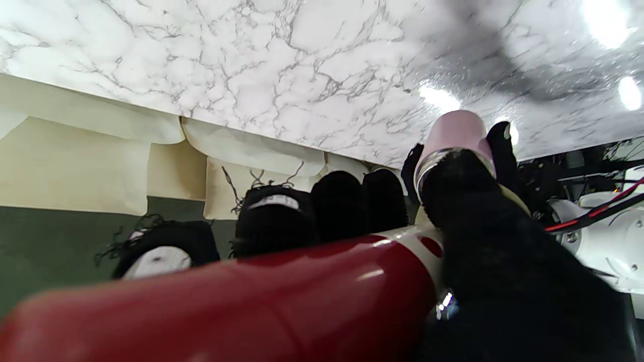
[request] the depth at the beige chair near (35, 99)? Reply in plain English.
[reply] From where the picture was taken, the beige chair near (35, 99) is about 41.9 centimetres away.
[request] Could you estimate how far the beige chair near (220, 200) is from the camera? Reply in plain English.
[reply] The range from the camera to the beige chair near (220, 200) is 66.1 centimetres.
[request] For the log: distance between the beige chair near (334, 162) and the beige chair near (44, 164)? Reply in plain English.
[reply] The real-world distance between the beige chair near (334, 162) and the beige chair near (44, 164) is approximately 71.6 centimetres.
